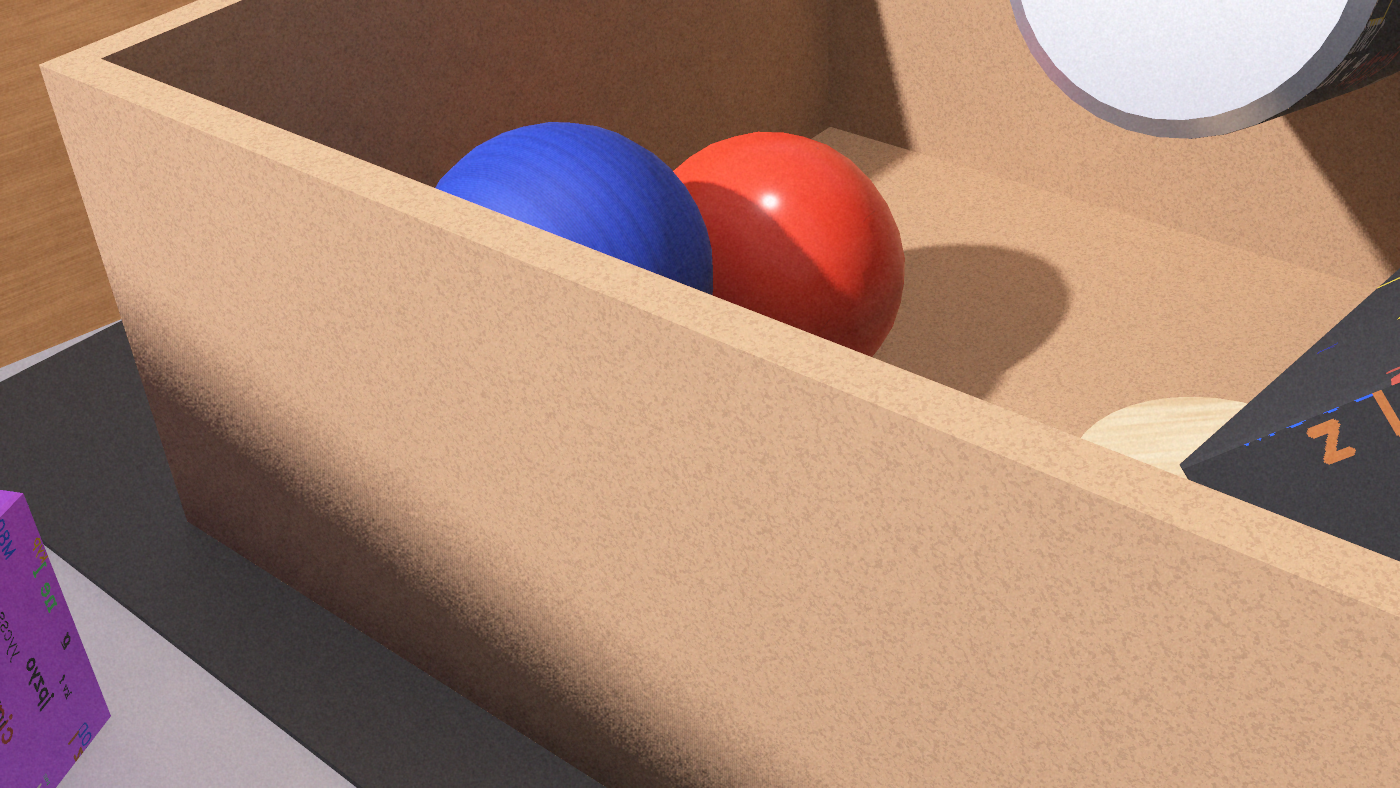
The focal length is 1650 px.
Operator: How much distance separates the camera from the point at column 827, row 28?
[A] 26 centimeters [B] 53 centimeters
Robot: [B] 53 centimeters
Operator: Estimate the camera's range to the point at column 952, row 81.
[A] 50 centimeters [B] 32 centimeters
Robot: [A] 50 centimeters
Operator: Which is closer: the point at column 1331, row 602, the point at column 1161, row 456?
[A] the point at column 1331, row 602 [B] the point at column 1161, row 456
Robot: [A] the point at column 1331, row 602
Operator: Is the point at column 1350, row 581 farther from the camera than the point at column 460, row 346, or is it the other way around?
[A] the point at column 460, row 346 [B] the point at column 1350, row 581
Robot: [A] the point at column 460, row 346
